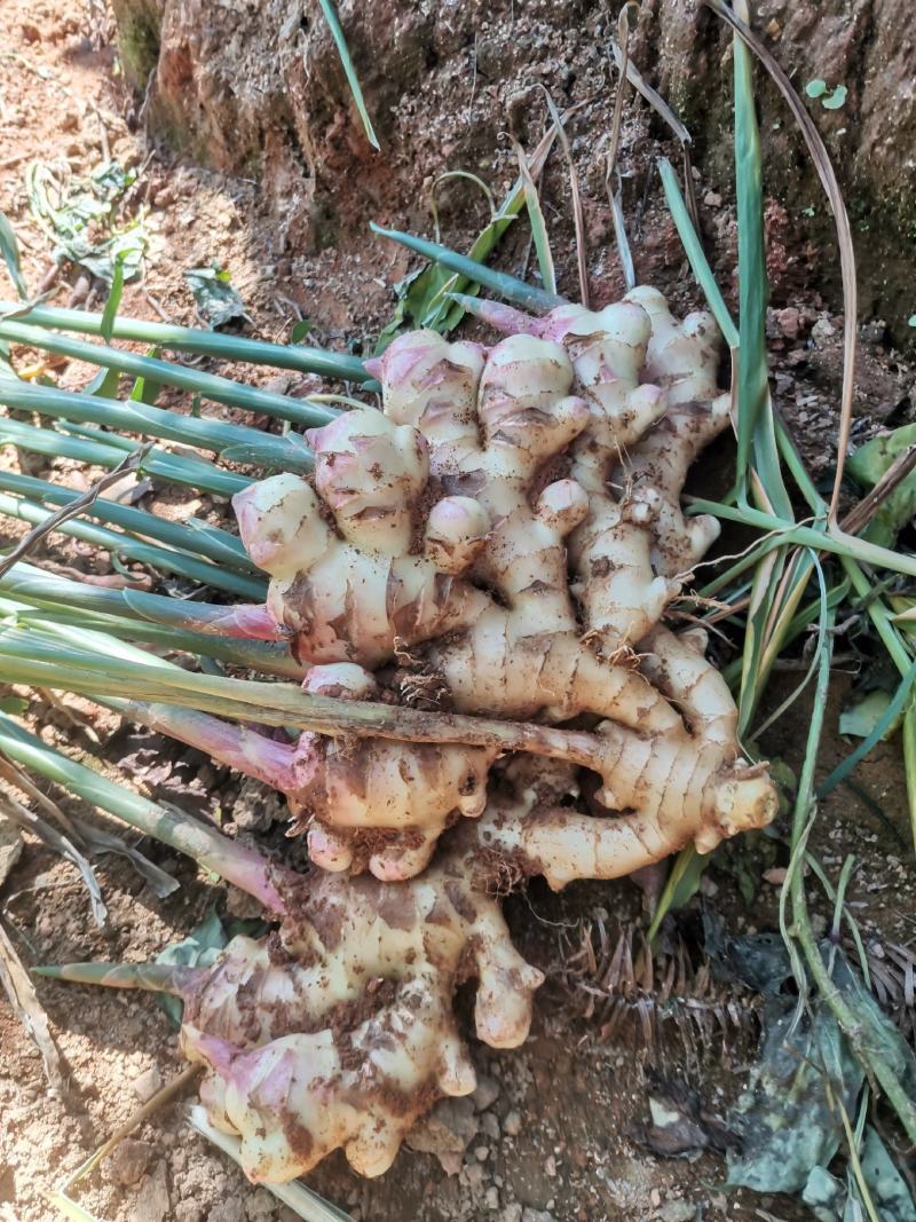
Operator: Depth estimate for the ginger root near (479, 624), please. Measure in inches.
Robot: That's 14.9 inches.
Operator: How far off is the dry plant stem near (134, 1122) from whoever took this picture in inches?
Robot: I'd say 15.6 inches.
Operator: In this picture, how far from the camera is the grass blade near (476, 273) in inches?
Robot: Around 17.9 inches.
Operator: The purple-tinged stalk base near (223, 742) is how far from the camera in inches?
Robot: About 15.4 inches.
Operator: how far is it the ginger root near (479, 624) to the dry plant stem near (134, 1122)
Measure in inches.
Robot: Approximately 7.6 inches.
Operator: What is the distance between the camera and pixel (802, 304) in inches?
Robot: 17.2 inches.
